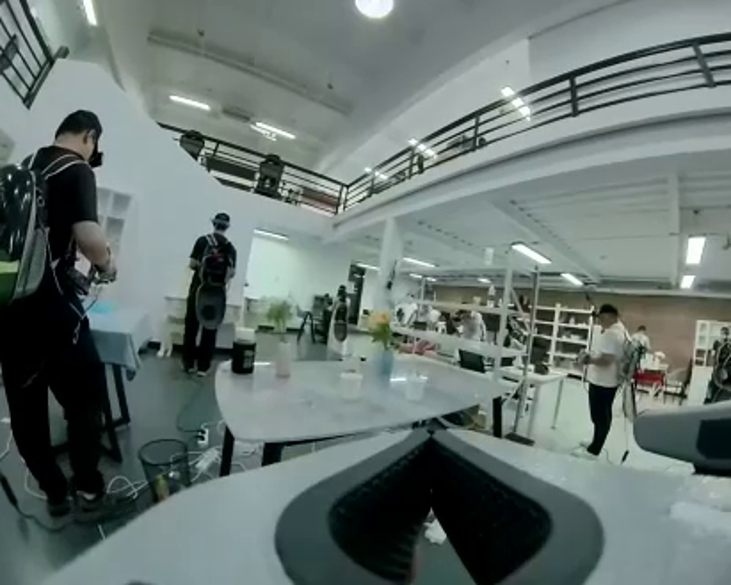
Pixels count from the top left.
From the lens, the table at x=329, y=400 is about 0.82 m away.
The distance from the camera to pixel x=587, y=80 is 1.70 m.
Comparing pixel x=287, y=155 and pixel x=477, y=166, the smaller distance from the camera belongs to pixel x=477, y=166.
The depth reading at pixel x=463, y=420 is 2.31 m.
